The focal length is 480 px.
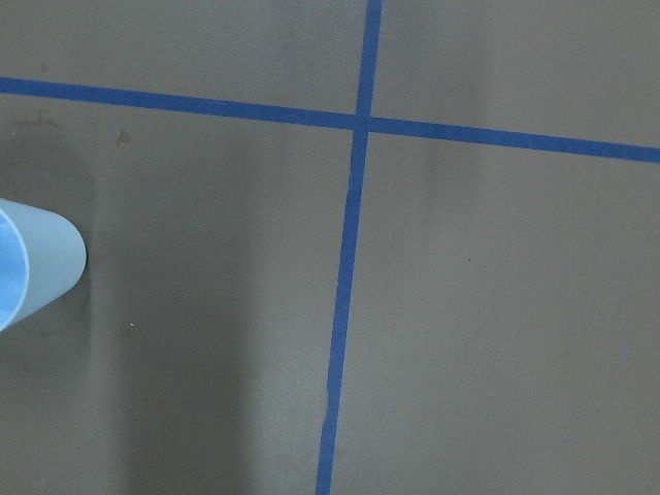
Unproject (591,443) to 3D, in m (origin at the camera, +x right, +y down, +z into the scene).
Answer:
(0.184, 0.140, 0.334)

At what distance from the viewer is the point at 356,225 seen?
12.52 inches

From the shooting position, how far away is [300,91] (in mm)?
311

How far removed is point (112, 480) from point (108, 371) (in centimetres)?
7.6

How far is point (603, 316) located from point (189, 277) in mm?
284

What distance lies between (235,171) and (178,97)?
60mm

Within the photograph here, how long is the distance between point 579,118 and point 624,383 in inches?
7.34

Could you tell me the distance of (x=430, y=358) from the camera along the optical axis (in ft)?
1.069

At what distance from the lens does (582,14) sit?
314 mm

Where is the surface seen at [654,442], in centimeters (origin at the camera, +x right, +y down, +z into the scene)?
(23.0, 14.0, 33.6)

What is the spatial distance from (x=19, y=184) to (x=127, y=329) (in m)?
0.117

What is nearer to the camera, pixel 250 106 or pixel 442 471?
pixel 250 106

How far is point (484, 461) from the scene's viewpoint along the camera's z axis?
33.2cm

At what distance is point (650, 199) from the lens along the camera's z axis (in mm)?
324

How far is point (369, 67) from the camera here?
0.311 metres

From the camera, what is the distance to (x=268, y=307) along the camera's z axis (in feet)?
1.047

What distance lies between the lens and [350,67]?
0.311 meters

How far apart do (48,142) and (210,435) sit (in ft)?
0.725

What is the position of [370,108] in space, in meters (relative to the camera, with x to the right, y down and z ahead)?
(0.027, -0.090, 0.313)
